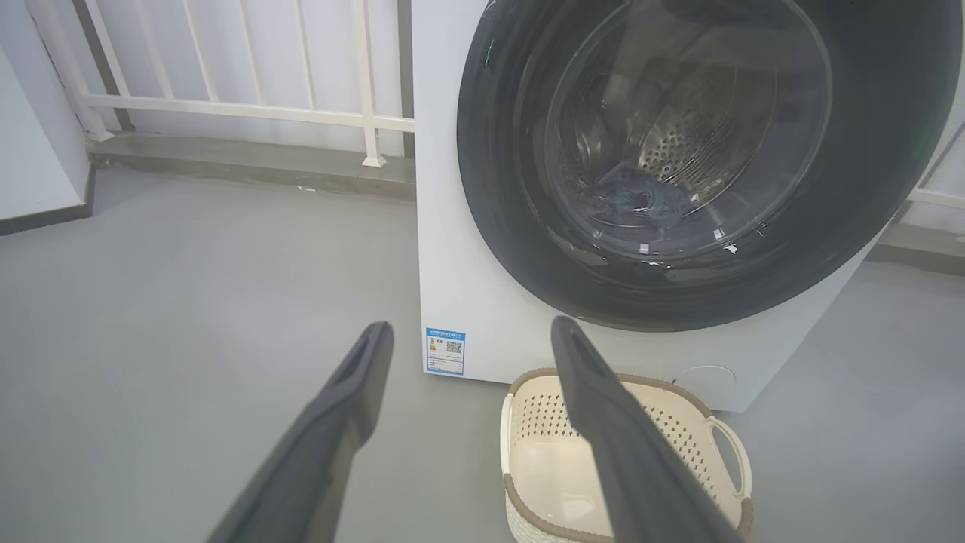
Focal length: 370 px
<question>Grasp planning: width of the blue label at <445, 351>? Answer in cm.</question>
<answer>6.6 centimetres</answer>
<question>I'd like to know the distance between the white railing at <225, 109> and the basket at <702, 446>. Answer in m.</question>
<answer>1.659 metres</answer>
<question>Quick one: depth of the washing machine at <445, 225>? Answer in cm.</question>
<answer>49.3 centimetres</answer>
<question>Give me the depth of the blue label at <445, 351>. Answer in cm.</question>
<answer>63.9 centimetres</answer>
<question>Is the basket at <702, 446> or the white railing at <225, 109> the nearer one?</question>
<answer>the basket</answer>
